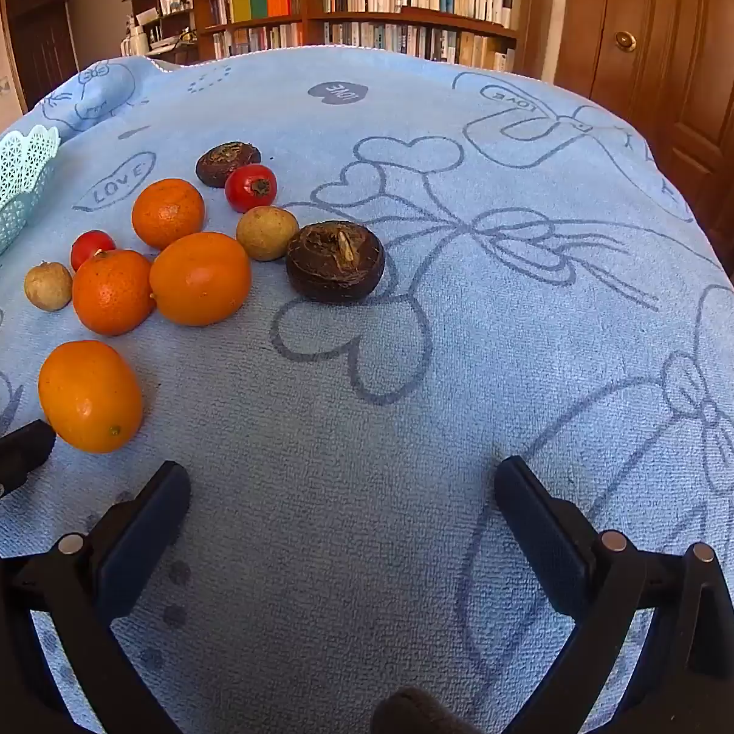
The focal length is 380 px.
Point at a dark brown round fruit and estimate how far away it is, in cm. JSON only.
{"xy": [333, 261], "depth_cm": 13.8}
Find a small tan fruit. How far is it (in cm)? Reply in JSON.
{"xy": [49, 280], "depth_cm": 14.3}
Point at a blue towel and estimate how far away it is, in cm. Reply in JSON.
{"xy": [552, 313], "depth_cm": 14.6}
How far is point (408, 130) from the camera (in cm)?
25.0
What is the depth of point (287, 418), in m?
0.12
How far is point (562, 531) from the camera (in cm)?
6.8
